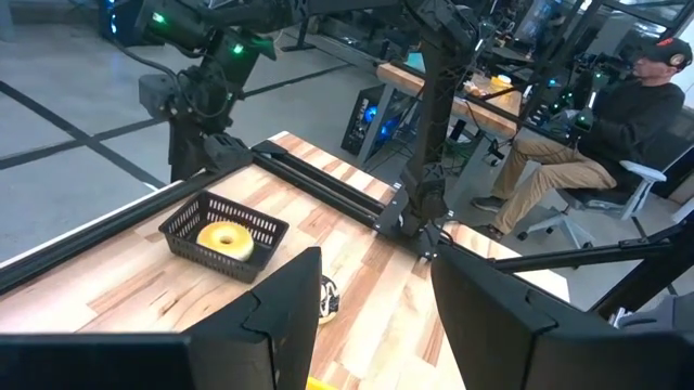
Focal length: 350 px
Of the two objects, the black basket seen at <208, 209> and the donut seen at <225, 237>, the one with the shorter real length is the donut.
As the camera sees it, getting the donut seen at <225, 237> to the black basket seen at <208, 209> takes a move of 1.6 in to the left, 1.6 in up and 1.5 in forward.
